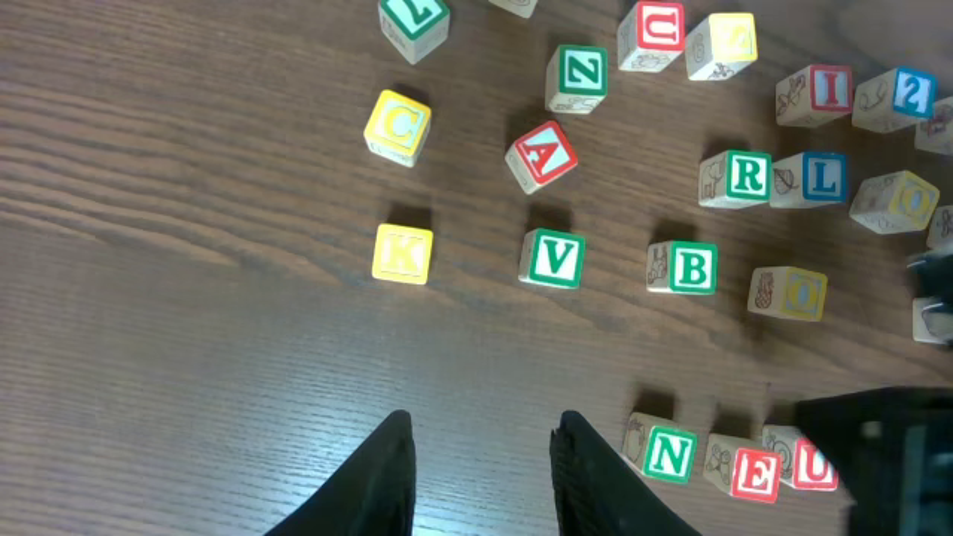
After a 180-degree roll of the camera about its lens axis, is the yellow block near <733, 24> pictured to the right or left of the red-lettered cube near <541, 155>?
[a] right [b] left
Answer: [b]
From the camera's perspective, is 'to the right of the yellow cube near <405, 243>' a wrong description of where the yellow block near <733, 24> is?
[a] yes [b] no
Answer: [b]
If the yellow cube near <405, 243> is struck on the side facing away from the small wooden cube near <577, 72>, which way does it get knocked from the camera's view, right or left?
[a] right [b] left
Answer: [a]
If each object's y is its pixel distance from the top edge of the image, which is farther from zero, the yellow block near <733, 24> or the red-lettered cube near <541, 155>?
[a] the red-lettered cube [b] the yellow block
Answer: [a]
